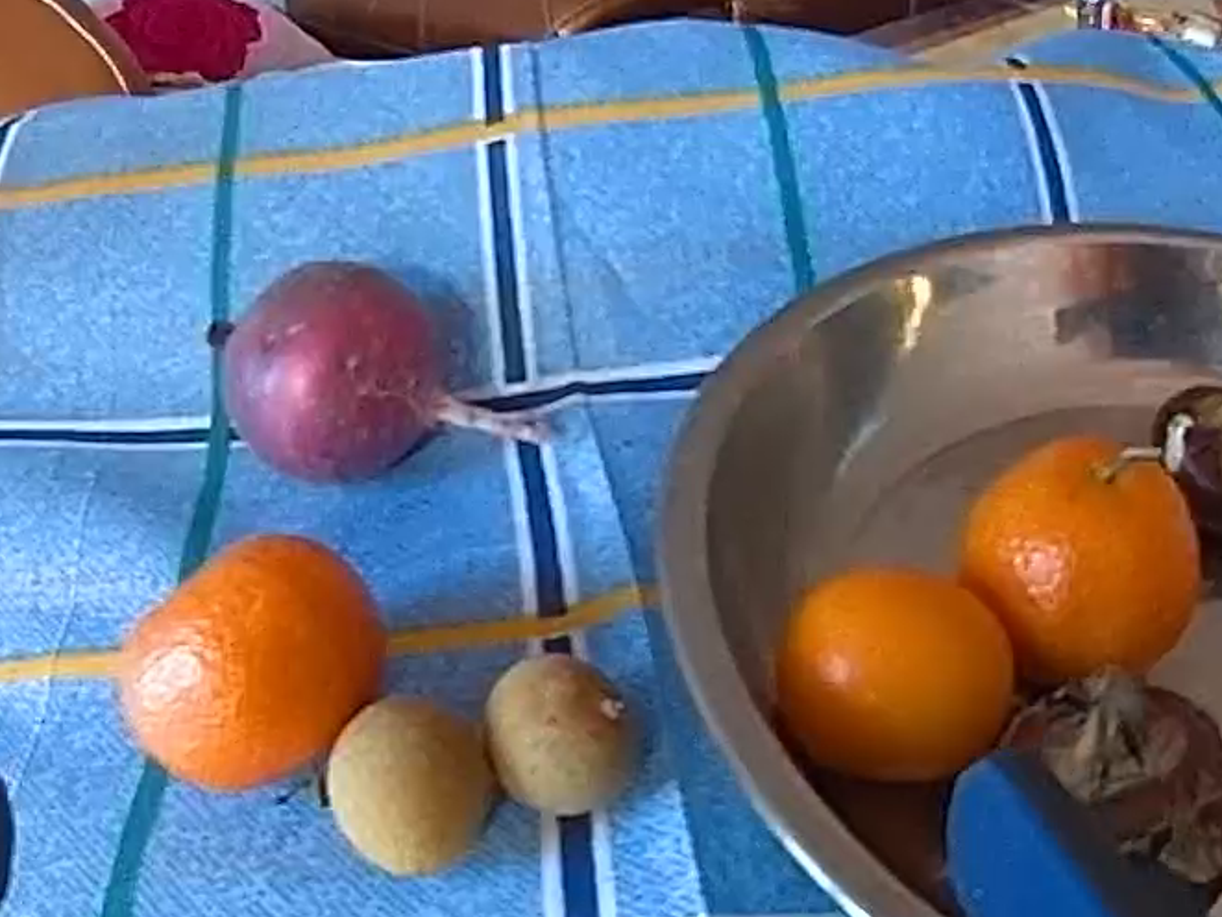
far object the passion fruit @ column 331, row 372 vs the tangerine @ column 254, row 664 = passion fruit
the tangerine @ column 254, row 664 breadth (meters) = 0.05
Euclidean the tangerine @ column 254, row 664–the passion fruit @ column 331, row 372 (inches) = 3
